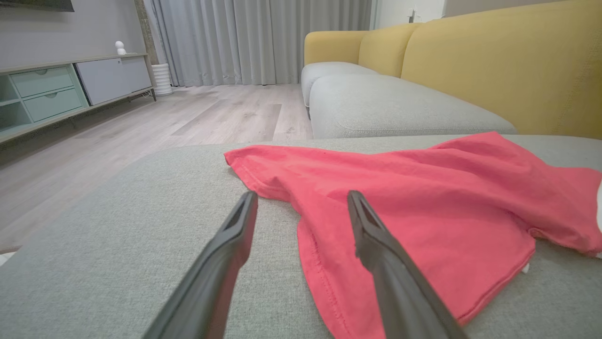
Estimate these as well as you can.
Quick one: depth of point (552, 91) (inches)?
Looks like 24 in.
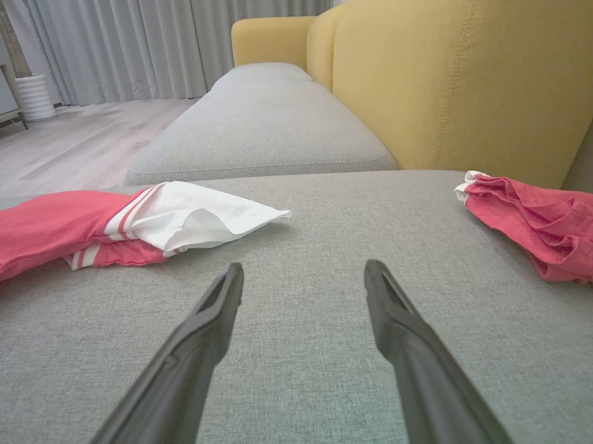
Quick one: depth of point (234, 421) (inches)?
Looks like 6 in.
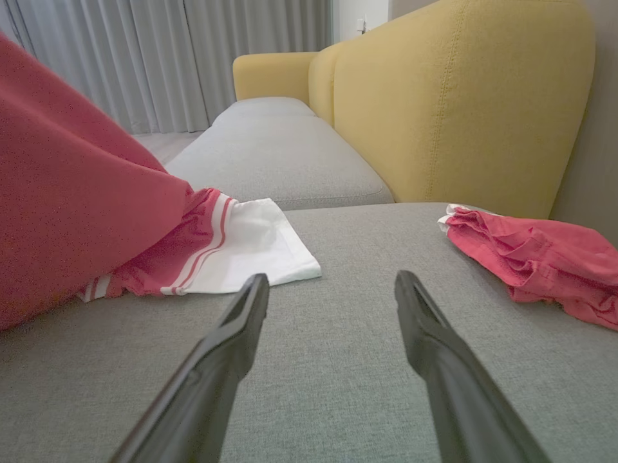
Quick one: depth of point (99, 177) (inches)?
Looks like 10 in.
